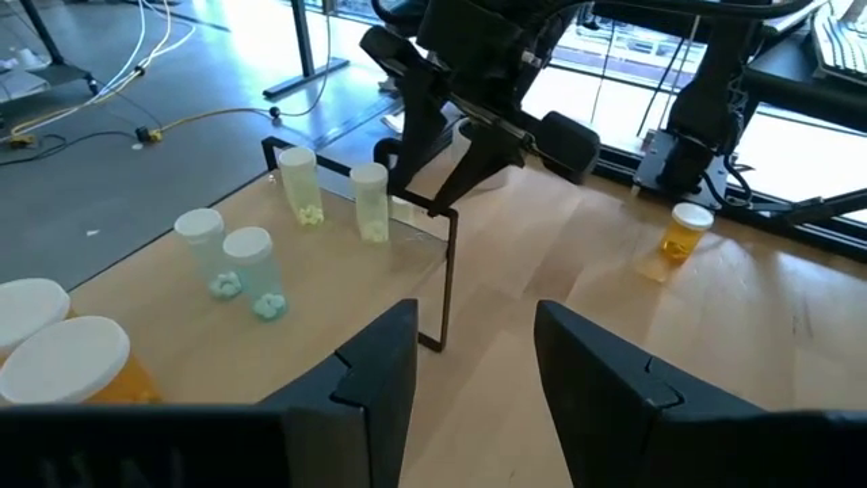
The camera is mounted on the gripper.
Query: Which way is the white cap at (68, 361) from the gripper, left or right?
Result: Left, as far as I can tell.
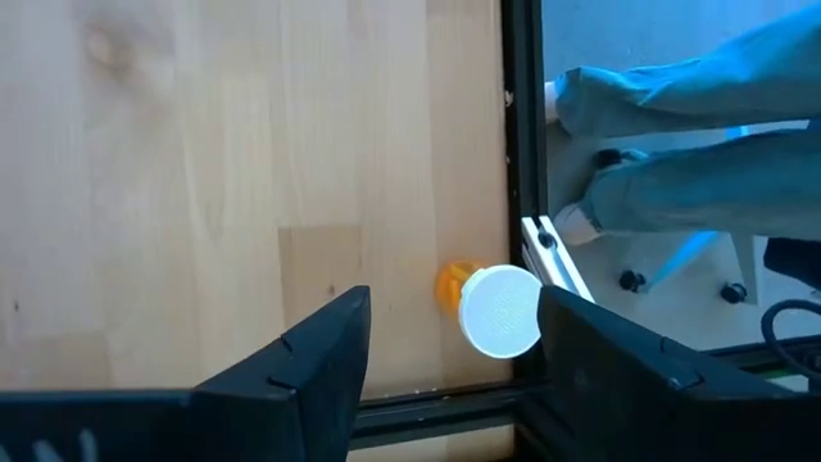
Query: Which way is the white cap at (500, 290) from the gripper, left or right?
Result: Right, as far as I can tell.
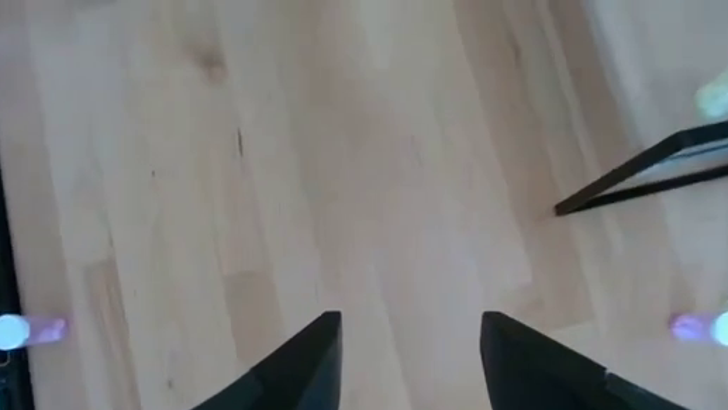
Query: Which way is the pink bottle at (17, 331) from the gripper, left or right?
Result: Left, as far as I can tell.
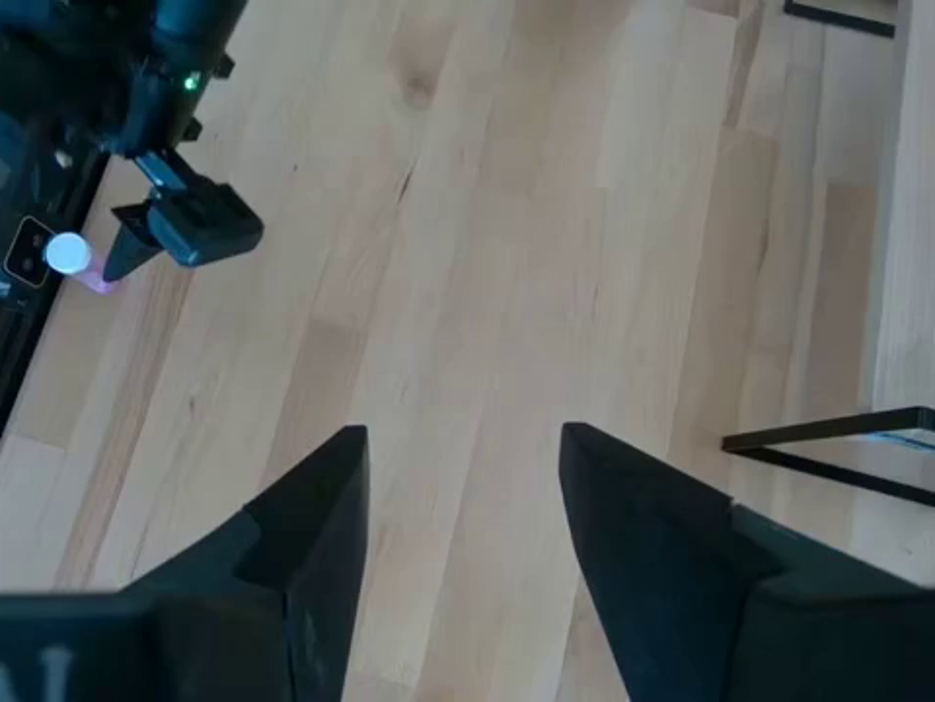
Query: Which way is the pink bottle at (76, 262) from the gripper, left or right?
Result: Left, as far as I can tell.
